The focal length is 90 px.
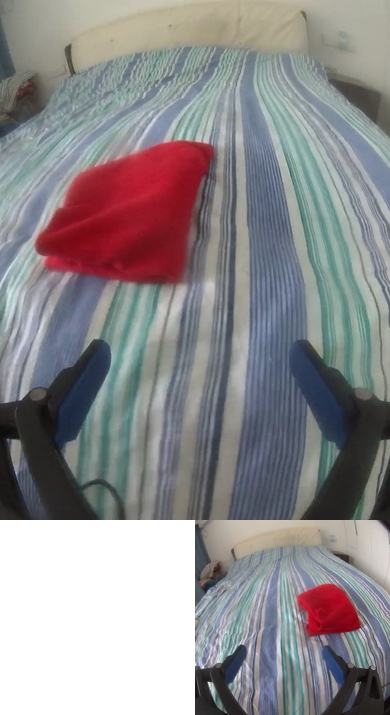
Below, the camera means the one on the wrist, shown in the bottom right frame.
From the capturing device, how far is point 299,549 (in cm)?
112.6

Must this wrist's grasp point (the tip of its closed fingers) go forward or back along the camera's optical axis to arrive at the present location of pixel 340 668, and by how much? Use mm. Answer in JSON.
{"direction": "back", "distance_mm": 64}

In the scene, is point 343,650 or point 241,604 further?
point 241,604

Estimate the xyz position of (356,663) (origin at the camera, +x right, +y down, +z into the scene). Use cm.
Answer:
(18.4, 12.5, 18.9)

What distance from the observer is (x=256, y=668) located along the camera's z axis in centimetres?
21.7

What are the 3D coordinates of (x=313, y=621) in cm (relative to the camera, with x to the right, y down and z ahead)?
(6.2, 1.2, 27.2)

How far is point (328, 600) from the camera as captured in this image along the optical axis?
31.9 centimetres

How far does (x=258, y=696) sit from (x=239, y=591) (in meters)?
0.632

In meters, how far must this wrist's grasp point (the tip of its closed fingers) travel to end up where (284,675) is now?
0.132

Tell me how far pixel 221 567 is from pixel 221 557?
0.804 ft

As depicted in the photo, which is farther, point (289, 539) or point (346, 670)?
point (289, 539)

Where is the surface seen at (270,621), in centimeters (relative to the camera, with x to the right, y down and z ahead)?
(-8.0, 1.7, 33.4)

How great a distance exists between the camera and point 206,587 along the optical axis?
1191 millimetres

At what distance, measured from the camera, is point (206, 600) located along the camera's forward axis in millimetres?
654

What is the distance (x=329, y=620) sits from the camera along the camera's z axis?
0.248m

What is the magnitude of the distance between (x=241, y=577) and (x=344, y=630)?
104.0cm

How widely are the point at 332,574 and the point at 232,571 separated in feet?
4.885

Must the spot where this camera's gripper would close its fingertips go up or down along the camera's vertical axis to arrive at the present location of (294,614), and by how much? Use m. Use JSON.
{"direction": "up", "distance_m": 0.051}

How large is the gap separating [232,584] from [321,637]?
920 mm

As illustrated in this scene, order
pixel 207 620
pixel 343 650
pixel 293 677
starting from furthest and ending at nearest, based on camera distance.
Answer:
1. pixel 207 620
2. pixel 343 650
3. pixel 293 677

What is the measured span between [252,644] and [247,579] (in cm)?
68.3

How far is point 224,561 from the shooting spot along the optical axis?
4.480ft

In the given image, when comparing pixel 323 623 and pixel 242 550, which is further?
pixel 242 550

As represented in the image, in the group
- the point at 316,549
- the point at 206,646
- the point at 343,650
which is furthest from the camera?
the point at 316,549

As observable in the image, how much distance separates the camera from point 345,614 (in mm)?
262

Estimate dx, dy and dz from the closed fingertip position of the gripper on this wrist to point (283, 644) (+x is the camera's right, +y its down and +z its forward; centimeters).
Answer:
(-1.3, 4.4, 13.7)

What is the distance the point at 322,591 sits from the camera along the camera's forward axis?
35.9 centimetres
